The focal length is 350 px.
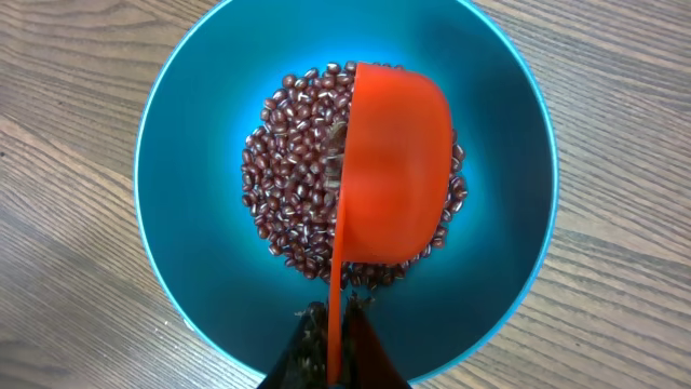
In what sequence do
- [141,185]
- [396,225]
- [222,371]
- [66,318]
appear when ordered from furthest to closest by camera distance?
[66,318], [222,371], [141,185], [396,225]

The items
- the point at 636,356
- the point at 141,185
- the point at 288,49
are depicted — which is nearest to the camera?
the point at 141,185

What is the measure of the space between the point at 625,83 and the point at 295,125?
197 millimetres

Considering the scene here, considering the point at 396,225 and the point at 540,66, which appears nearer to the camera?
the point at 396,225

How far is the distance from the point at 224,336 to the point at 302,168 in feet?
0.29

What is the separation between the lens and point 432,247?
0.19 metres

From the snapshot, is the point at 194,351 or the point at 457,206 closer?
the point at 457,206

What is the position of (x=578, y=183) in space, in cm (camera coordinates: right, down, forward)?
(14.4, -0.6, 21.3)

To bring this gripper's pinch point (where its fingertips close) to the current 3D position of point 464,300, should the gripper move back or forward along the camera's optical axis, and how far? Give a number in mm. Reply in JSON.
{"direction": "forward", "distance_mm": 57}

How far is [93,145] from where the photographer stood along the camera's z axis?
268mm

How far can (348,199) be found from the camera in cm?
9.7

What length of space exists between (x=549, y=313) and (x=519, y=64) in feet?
0.56

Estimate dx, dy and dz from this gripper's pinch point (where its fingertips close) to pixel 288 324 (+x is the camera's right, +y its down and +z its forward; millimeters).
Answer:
(-26, 30, 77)

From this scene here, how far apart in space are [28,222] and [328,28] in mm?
291

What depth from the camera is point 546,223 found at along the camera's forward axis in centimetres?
12.1

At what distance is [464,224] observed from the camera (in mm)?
179

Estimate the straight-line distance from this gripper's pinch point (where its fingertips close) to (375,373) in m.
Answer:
0.04

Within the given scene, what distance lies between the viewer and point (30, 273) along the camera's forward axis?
0.924ft

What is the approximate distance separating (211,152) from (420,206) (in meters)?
0.12

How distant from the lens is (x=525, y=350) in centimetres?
22.2

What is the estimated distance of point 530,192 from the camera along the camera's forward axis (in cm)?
13.3

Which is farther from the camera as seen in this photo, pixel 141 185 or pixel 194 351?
pixel 194 351

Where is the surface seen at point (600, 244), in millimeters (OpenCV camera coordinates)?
(158, 32, 212)

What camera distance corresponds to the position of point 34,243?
0.28 m

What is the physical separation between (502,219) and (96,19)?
315mm

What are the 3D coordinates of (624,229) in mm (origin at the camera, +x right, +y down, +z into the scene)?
(170, 22, 210)

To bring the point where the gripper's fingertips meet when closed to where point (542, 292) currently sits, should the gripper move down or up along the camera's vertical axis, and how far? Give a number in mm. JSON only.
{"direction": "down", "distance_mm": 28}
